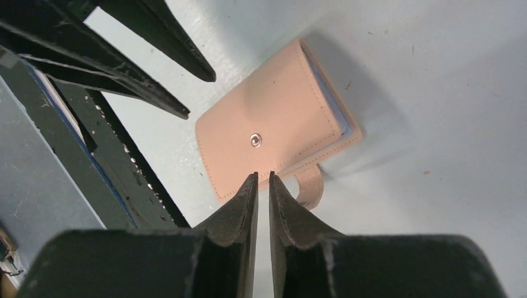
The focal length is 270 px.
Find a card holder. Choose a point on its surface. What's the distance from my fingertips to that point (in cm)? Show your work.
Where the fingertips would meet: pixel (262, 179), depth ≈ 14.9 cm
Card holder: pixel (280, 123), depth ≈ 16.1 cm
Forward = object depth - fingertip depth = 16.1 - 14.9 = 1.2 cm
Right of the fingertips ≈ 1.0 cm
Down from the fingertips ≈ -3.2 cm
Total distance = √(forward² + right² + down²) = √(1.2² + 1.0² + (-3.2)²) = 3.6 cm
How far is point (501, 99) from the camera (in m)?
0.146
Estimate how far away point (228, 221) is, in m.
0.082
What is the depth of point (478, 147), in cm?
15.7
